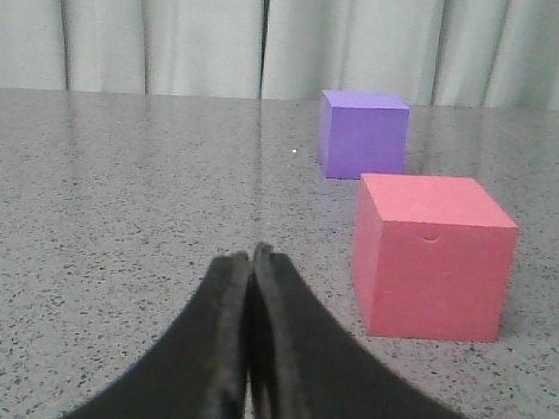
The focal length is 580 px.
1. How far into the scene is the point at 366,243, counting from the camera?
approximately 297 millimeters
2. closest to cam between the point at 322,206 and the point at 16,393?
the point at 16,393
3. Estimate the extra distance from the camera to the point at 239,232 compared with the point at 115,276.
approximately 57 millimeters
4. Is the point at 146,213 less than 830 millimeters away from where the picture was taken?
yes
5. In this picture, how far from the camera is the point at 548,225?
approximately 414 millimeters
6. How much is the distance from the point at 146,213 to the point at 239,232?
approximately 68 millimeters
